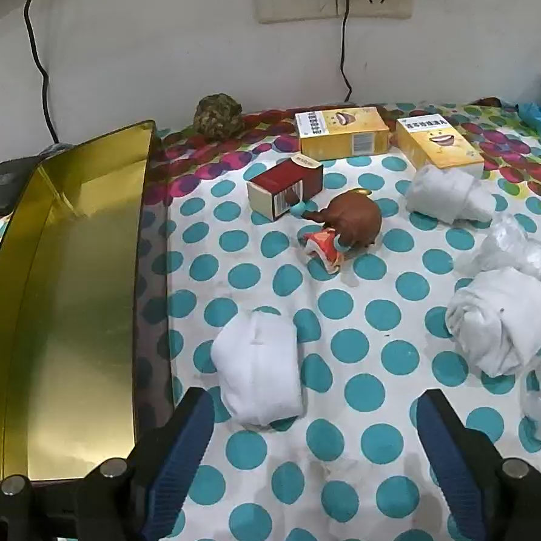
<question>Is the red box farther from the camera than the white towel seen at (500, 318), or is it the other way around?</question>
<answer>The red box</answer>
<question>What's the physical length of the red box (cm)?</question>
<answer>6.8 cm</answer>
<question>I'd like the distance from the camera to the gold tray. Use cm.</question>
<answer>20.9 cm</answer>
